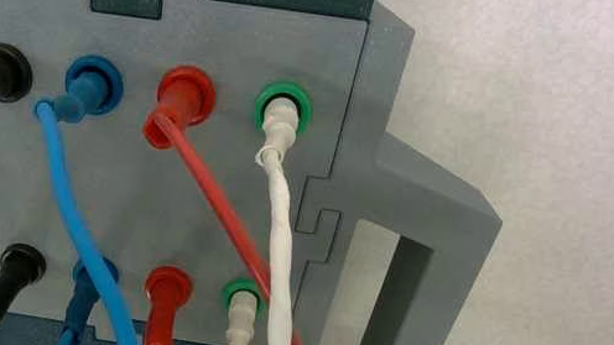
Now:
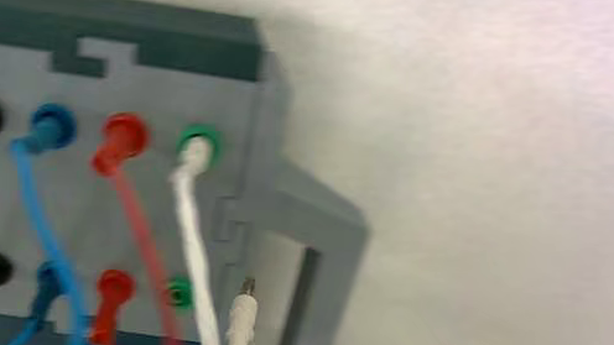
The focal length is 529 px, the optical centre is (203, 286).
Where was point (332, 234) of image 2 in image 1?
[449, 225]
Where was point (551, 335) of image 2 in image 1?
out of view
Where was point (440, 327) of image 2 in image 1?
[542, 329]
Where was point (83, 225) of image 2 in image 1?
[130, 212]
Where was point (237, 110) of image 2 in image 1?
[335, 60]
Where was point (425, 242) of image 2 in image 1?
[534, 230]
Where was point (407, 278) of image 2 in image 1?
[508, 273]
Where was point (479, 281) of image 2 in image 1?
[597, 277]
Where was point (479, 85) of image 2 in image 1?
out of view
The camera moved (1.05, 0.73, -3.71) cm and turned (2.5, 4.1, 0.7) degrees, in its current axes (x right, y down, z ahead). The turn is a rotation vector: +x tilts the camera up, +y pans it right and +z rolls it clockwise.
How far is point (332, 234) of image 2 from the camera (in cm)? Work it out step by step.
Match in image 1: (449, 225)
Lens distortion: small
Without the rotation = (449, 225) rotated by (-2.5, -4.1, -0.7) degrees = (403, 247)
Parallax in x = 403 - 332 = 71 px
Pixels from centre = 403 - 203 = 200 px
Depth = (focal length · move right - pixels from centre · move ahead) / parallax = (529 · 1.05 - 200 · (-3.71)) / 71 = (555.45 - (-742)) / 71 = 1297.45 / 71 = 18.3 cm
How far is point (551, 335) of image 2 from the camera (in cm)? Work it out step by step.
Match in image 1: out of view, so can't triangulate
Depth by eye ≈ 30.2 cm
